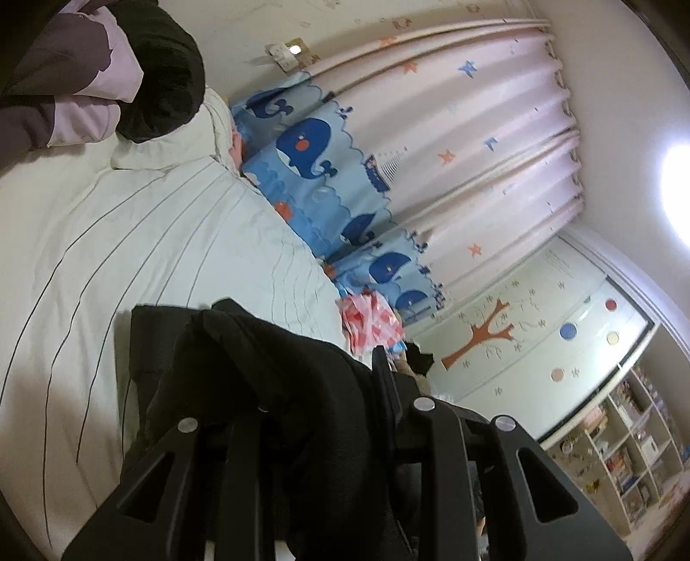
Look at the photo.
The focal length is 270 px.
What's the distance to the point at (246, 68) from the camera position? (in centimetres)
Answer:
81.2 centimetres
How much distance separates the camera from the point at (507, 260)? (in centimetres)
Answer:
164.0 centimetres
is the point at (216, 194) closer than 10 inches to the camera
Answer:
No
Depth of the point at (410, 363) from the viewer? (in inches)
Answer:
66.6 inches
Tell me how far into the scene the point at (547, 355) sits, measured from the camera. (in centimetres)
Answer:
132.3 centimetres
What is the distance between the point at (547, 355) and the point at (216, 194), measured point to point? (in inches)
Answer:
75.9 inches
